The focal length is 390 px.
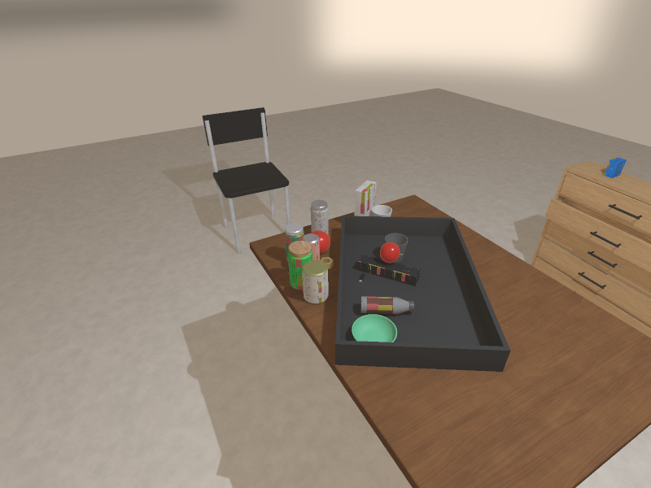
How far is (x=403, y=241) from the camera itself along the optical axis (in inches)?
50.63

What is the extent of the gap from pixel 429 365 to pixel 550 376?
0.28 m

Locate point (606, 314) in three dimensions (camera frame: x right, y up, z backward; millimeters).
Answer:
(783, -196, -1074)

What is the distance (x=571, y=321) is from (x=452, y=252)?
402 millimetres

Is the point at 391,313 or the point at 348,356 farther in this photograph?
the point at 391,313

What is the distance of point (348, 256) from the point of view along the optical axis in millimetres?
1312

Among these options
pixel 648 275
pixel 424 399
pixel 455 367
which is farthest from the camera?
pixel 648 275

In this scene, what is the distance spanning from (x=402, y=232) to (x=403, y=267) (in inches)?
9.62

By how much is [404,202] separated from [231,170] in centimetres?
152.8

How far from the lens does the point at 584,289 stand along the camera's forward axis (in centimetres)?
213.5

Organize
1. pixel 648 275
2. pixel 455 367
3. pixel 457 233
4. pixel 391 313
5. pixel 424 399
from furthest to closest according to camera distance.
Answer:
pixel 648 275, pixel 457 233, pixel 391 313, pixel 455 367, pixel 424 399

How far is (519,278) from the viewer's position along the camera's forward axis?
120.8 cm

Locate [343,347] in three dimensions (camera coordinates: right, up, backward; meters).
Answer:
(0.043, -0.244, -0.909)

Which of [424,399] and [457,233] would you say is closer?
[424,399]

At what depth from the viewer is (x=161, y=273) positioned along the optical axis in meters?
2.51

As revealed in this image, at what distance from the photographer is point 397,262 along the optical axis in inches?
50.45

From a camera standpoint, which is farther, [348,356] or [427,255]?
[427,255]

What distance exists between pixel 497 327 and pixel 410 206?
754 mm

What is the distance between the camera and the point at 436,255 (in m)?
1.31

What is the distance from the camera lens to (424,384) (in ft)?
2.94

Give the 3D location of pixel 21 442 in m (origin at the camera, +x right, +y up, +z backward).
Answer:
(-1.257, -0.819, -1.595)

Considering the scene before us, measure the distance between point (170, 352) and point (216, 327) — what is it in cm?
26.2

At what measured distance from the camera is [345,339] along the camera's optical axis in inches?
39.69
